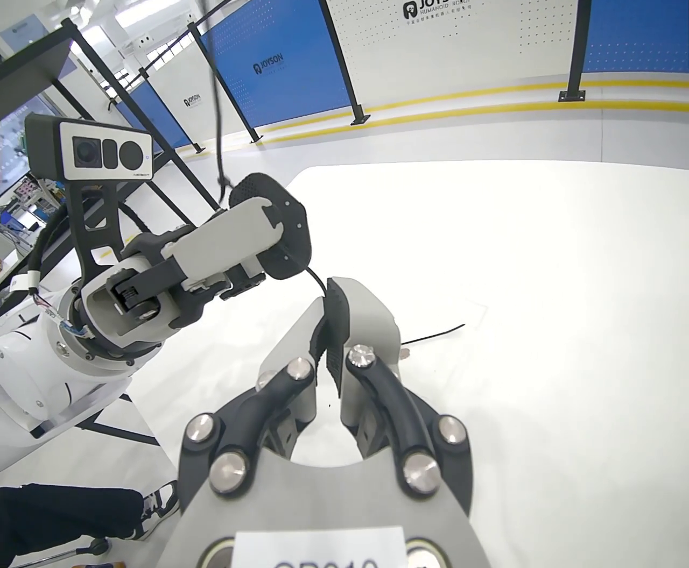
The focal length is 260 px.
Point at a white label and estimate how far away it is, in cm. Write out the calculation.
Location: (352, 547)
Endpoints: (234, 547), (405, 547)
Size in the image = 405 - 234 = 171 px
Actual size ≈ 3.3 cm
Depth = focal length × actual size / size in the image = 260 × 3.3 / 171 = 5.0 cm
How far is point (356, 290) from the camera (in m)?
0.108
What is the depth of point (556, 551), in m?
0.159
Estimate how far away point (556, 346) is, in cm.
22.8
